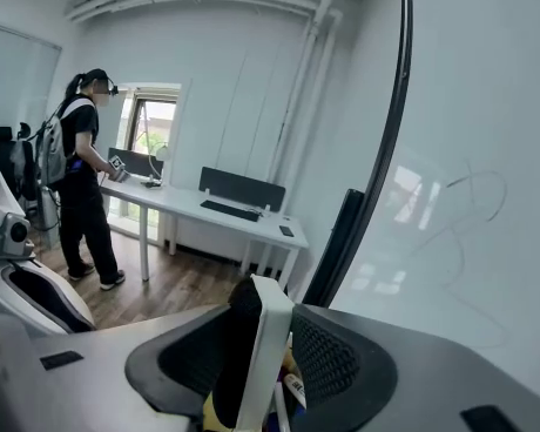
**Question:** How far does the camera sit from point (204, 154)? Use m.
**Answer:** around 1.633 metres

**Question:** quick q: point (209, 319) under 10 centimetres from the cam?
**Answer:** yes

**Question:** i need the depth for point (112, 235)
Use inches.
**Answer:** around 66.6 inches

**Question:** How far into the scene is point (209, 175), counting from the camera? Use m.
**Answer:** around 1.576 metres

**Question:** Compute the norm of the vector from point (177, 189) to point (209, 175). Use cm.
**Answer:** around 32.5 centimetres

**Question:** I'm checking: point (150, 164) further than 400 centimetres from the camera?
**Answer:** no

